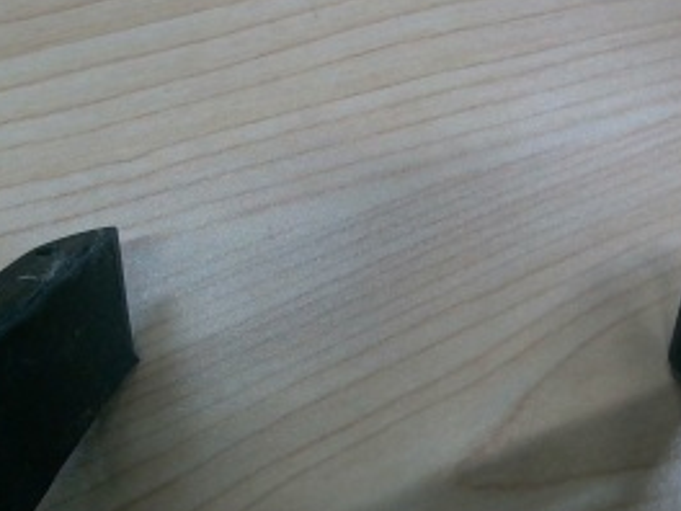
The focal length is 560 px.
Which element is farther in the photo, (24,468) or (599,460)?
(599,460)

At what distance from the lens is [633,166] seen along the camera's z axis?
0.361ft

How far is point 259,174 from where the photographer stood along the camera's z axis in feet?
0.359

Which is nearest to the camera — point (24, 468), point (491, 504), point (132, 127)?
point (24, 468)

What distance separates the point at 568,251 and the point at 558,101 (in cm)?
3.5

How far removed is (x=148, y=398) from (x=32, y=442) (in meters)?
0.029

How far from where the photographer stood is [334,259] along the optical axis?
10.2 centimetres

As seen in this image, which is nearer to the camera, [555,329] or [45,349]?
[45,349]

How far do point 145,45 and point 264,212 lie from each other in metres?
0.051

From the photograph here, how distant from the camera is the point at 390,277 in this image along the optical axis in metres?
0.101

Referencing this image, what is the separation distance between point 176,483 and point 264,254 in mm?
40

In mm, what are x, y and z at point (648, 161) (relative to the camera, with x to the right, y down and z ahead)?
(62, -19, 111)

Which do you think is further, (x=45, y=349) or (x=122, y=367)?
(x=122, y=367)

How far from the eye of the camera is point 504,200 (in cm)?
10.7

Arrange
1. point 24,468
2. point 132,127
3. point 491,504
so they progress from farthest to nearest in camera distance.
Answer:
point 132,127 → point 491,504 → point 24,468

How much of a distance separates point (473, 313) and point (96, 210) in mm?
73

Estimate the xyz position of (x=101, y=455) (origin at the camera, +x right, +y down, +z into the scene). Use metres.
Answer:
(-0.038, 0.032, 0.089)

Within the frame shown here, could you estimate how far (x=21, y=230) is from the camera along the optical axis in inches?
4.12

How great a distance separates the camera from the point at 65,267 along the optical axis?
72mm

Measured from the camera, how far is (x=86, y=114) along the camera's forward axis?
0.115 metres

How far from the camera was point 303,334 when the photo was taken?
0.097 meters

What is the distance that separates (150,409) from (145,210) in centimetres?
3.7

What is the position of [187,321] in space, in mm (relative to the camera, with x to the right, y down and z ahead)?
(-27, 11, 98)
